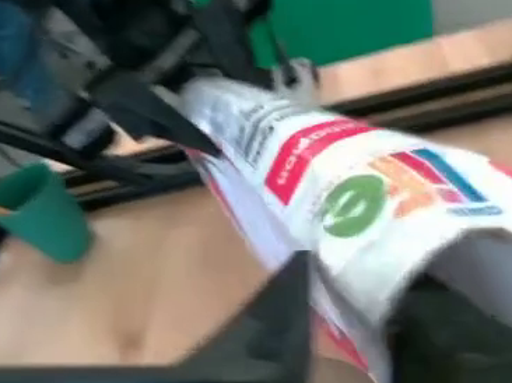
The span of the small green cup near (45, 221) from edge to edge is 6.9 centimeters.
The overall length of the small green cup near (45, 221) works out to 11.4 centimeters.
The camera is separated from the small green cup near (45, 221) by 46.7 centimeters.
